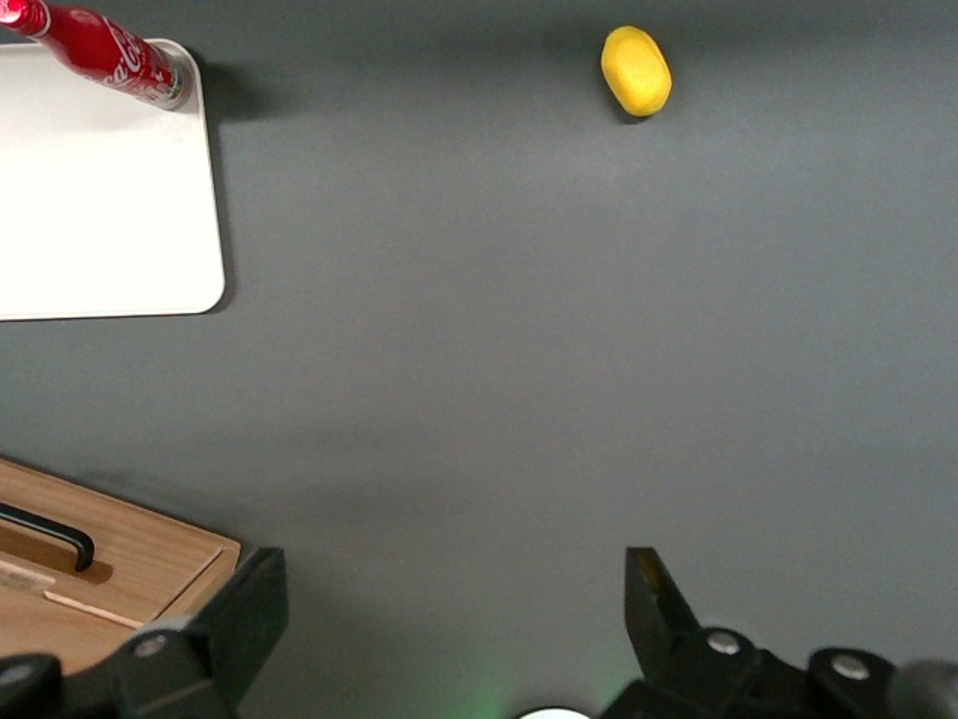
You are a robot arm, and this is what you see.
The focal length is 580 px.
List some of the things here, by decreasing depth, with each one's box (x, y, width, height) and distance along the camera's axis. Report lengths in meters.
white tray: [0, 40, 225, 281], 0.597 m
wooden drawer box: [0, 460, 240, 213], 0.576 m
yellow lemon: [602, 25, 70, 92], 0.522 m
red Coca-Cola bottle: [0, 0, 189, 109], 0.443 m

